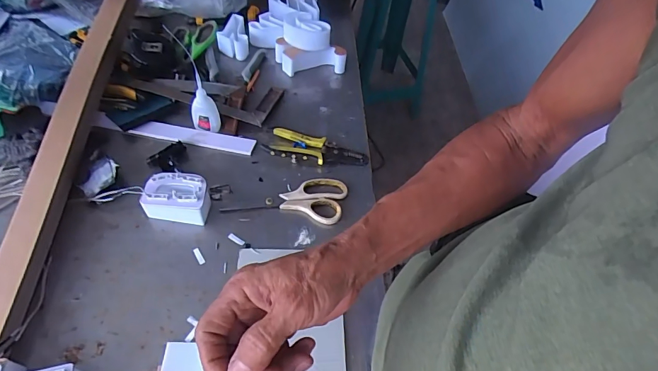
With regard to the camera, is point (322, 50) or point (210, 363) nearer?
point (210, 363)

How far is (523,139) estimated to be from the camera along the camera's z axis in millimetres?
373

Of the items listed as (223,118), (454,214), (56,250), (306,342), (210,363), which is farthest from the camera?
(223,118)

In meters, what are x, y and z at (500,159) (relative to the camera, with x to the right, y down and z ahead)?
(0.160, -0.024, 0.367)

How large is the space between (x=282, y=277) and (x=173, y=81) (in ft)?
1.87

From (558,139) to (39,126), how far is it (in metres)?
0.72

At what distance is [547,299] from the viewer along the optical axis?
23.4cm

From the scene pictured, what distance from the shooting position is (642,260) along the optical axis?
183 millimetres

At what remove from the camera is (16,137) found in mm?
598

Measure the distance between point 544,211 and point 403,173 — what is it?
139.2cm

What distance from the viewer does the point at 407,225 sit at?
33.8cm

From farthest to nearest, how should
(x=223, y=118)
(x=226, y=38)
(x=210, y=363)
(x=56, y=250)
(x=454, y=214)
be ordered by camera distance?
(x=226, y=38) > (x=223, y=118) > (x=56, y=250) > (x=454, y=214) > (x=210, y=363)

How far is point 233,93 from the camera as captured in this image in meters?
0.71

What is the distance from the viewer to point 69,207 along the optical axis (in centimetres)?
55.6

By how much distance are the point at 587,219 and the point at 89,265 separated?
552mm

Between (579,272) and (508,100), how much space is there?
6.741 feet

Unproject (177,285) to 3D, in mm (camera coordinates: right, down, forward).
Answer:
(-197, 130, 510)

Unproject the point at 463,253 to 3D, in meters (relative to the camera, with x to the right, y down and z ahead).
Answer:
(0.111, 0.056, 0.326)

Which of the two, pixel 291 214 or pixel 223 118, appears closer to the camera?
pixel 291 214

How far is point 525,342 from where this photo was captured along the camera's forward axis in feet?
0.77

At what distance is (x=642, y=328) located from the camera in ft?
0.61

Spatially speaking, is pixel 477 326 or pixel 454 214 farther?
pixel 454 214

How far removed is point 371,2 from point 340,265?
4.237ft
